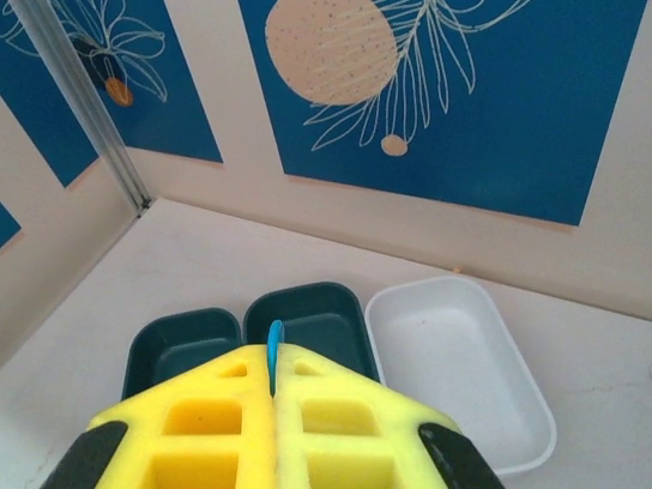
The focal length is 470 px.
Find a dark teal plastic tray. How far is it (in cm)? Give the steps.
Position in the image: (179, 342)
Edges: (127, 365), (234, 316)
Size in pixels = √((234 − 127)² + (365 − 316)²) = 118 px
Actual size ≈ 16.4 cm
Distance = focal length × actual size / size in pixels = 470 × 16.4 / 118 = 65.3 cm
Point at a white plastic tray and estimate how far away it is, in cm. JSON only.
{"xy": [445, 350], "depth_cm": 62.8}
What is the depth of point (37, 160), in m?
0.842
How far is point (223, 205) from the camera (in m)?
0.932
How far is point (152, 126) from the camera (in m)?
0.870
